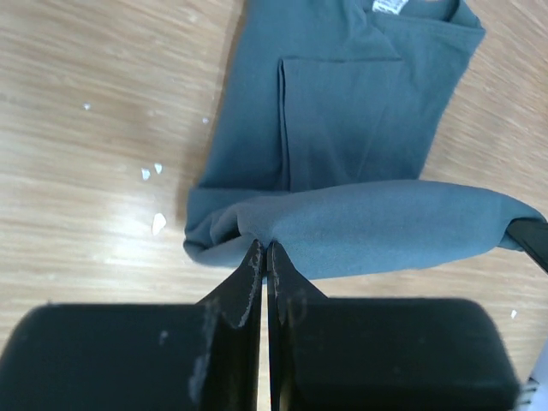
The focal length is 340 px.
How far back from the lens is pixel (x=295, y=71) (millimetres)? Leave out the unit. 270
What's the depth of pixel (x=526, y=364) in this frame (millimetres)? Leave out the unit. 635
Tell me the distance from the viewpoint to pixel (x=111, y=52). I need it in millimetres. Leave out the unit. 224
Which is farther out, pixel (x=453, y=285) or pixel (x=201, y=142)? pixel (x=453, y=285)
